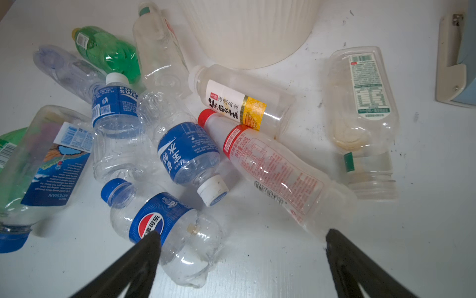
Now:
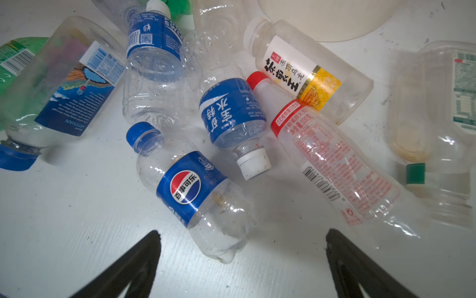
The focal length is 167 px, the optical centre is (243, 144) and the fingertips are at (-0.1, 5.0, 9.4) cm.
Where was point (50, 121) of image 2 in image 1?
[35, 199]
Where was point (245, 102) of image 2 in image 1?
[191, 141]
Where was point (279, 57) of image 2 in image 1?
[216, 96]
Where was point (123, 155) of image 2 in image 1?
[105, 211]
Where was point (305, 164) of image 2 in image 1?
[253, 179]
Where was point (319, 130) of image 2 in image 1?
[255, 149]
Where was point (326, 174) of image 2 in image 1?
[268, 184]
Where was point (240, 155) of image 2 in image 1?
[198, 186]
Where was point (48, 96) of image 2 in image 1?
[30, 179]
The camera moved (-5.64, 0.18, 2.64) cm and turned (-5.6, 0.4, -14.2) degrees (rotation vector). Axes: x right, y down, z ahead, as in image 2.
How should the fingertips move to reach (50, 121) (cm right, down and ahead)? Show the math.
Match in image 1: (35, 199)
Lens distortion: small
With the camera's turn undone = (35, 199) rotated by (5.6, -0.4, 14.2) degrees = (29, 130)
Parallax in x = 29 - 50 = -21 px
Pixels from centre = 29 - 243 = -214 px
Depth = (focal length * move right - pixels from centre * move ahead) / parallax = (167 * (-5.64) - (-214) * 2.64) / (-21) = (-941.88 - (-564.96)) / (-21) = -376.92 / (-21) = 17.9 cm
Right of the camera ≈ -20.8 cm
Down from the camera ≈ -2.3 cm
From the fingertips = (right, down, depth) - fingertips = (-20.8, -2.3, 17.9) - (-0.1, 5.0, 9.4) = (-20.7, -7.3, 8.5) cm
If I closed now, would that point be between the fingertips? no
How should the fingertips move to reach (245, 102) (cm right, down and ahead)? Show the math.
Match in image 1: (191, 141)
Lens distortion: small
With the camera's turn undone = (191, 141) rotated by (5.6, -0.4, 14.2) degrees = (194, 112)
Parallax in x = 194 - 245 = -51 px
Pixels from centre = 194 - 243 = -49 px
Depth = (focal length * move right - pixels from centre * move ahead) / parallax = (167 * (-5.64) - (-49) * 2.64) / (-51) = (-941.88 - (-129.36)) / (-51) = -812.52 / (-51) = 15.9 cm
Right of the camera ≈ 0.1 cm
Down from the camera ≈ -3.8 cm
From the fingertips = (right, down, depth) - fingertips = (0.1, -3.8, 15.9) - (-0.1, 5.0, 9.4) = (0.2, -8.8, 6.5) cm
If I closed now, would that point be between the fingertips? no
